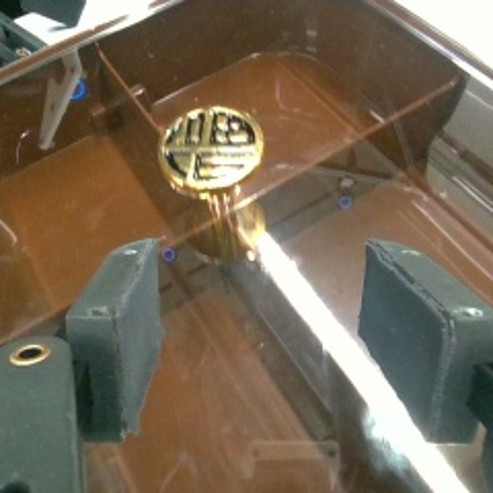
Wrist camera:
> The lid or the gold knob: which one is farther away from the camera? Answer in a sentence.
As for the lid and the gold knob, the farther away is the lid.
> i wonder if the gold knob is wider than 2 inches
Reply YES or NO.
NO
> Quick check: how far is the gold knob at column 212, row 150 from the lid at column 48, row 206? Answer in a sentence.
The actual distance between the gold knob and the lid is close to 5.5 inches.
